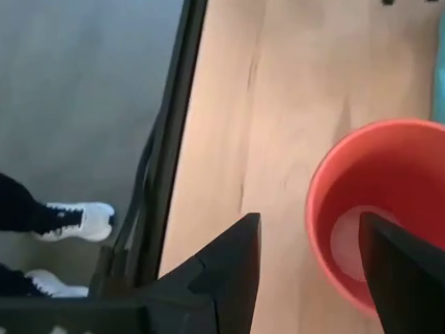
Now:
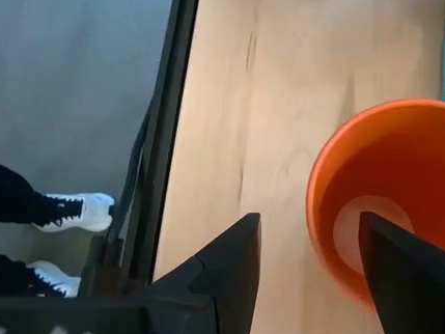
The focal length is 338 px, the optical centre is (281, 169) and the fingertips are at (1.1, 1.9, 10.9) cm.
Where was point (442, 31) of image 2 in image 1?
[433, 56]
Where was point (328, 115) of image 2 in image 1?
[325, 132]
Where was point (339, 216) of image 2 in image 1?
[336, 225]
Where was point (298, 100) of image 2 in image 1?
[297, 118]
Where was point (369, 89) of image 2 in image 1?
[364, 109]
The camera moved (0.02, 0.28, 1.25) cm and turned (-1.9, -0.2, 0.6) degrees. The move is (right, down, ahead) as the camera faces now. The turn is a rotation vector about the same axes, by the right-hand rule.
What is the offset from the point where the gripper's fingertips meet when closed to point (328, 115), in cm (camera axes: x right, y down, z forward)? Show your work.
Same point in image 1: (325, 132)
Lens distortion: small
Corrected for the turn = (325, 132) rotated by (1.9, 0.2, -0.6) degrees = (326, 120)
Shift in y = 120 - 115 = 5 px, too small to triangulate
Depth ≈ 23.8 cm
Right of the camera = (x - centre x) · depth / focal length = (328 - 281) · 23.8 / 338 = 3.3 cm
Down from the camera = (y - centre y) · depth / focal length = (115 - 169) · 23.8 / 338 = -3.8 cm
Offset = (right, down, depth) - fingertips = (3.3, -3.8, 23.8) - (1.1, 1.9, 10.9) = (2.2, -5.7, 12.9) cm
Is that point where the fingertips would close? no
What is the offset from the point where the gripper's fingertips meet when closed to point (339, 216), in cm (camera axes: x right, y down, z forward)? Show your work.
Same point in image 1: (336, 225)
Lens distortion: small
Corrected for the turn = (336, 225) rotated by (1.9, 0.2, -0.6) degrees = (337, 213)
Shift in y = 213 - 216 = -3 px, too small to triangulate
Depth ≈ 21.0 cm
Right of the camera = (x - centre x) · depth / focal length = (339 - 281) · 21.0 / 338 = 3.6 cm
Down from the camera = (y - centre y) · depth / focal length = (216 - 169) · 21.0 / 338 = 2.9 cm
Offset = (right, down, depth) - fingertips = (3.6, 2.9, 21.0) - (1.1, 1.9, 10.9) = (2.5, 1.0, 10.1) cm
Is that point where the fingertips would close? no
